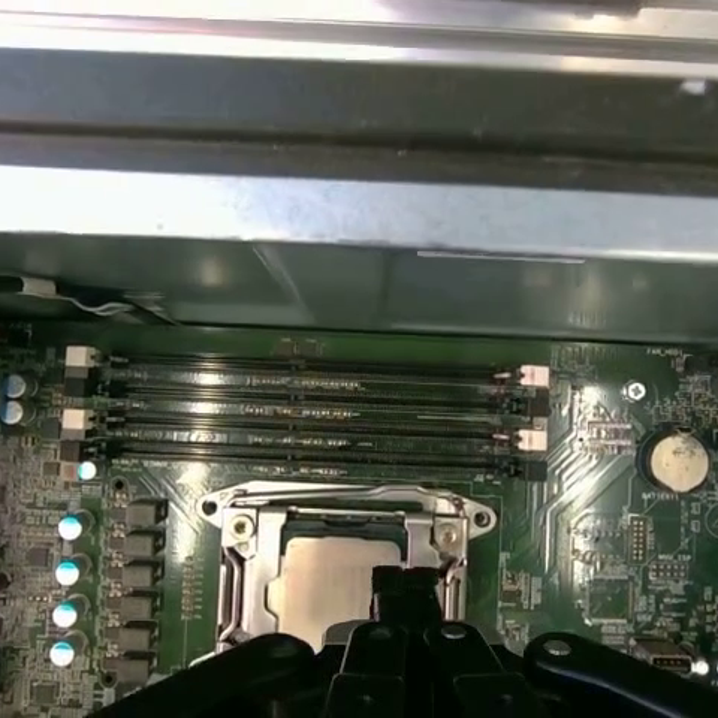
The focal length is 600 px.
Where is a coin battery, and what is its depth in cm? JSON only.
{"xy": [673, 462], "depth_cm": 20.0}
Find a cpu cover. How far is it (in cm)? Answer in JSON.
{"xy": [341, 515], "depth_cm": 20.1}
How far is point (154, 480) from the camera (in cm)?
20.5
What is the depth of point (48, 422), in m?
0.205
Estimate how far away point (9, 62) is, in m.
0.059
